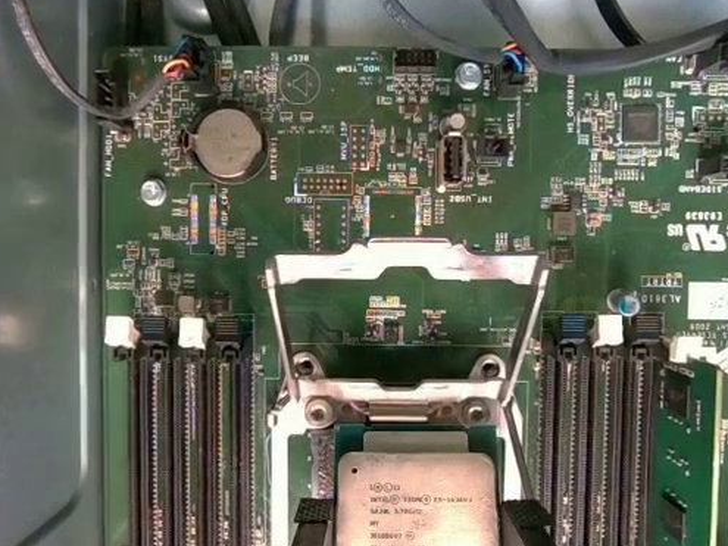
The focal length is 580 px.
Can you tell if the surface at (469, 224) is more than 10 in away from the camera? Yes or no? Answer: No
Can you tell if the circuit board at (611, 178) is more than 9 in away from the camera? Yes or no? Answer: No
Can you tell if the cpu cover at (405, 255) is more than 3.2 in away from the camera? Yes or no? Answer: Yes
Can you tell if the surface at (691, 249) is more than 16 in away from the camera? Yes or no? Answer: No
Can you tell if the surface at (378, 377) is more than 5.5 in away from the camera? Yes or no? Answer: Yes
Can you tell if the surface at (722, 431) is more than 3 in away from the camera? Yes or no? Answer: Yes
